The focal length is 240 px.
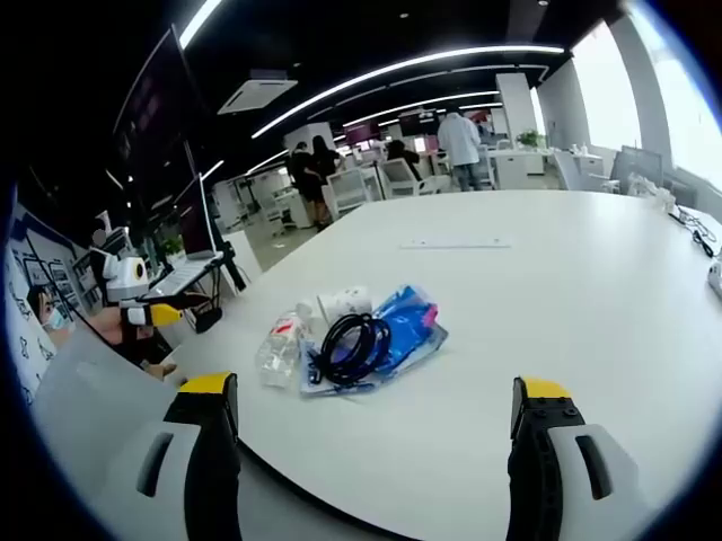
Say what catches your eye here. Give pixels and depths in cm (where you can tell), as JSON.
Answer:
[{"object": "coiled black cable", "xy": [352, 344]}, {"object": "desk", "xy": [542, 293], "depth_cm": 33.4}, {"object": "blue packet", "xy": [410, 322], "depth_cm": 33.1}, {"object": "clear bottle", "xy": [279, 347]}]

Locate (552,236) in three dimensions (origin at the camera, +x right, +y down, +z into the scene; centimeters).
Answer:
(46.3, -10.0, 48.0)

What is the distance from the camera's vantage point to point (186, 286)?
0.473 m

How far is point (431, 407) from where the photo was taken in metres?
0.237

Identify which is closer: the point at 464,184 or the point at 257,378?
the point at 257,378

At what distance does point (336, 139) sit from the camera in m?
5.237

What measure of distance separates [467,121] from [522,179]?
1.022 m

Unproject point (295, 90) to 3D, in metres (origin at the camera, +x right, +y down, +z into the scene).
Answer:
(-1.440, -3.458, 3.313)

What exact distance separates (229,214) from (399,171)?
4.190 meters

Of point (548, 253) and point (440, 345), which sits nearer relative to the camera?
point (440, 345)

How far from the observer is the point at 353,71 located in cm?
306.6

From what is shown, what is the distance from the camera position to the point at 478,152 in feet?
7.656

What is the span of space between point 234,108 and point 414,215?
3.278 meters

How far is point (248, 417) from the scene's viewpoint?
26.9 centimetres

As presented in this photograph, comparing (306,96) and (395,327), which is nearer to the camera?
(395,327)

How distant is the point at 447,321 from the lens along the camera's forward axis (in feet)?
1.164

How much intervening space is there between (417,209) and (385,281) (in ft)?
1.770

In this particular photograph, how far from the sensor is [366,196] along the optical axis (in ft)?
9.898
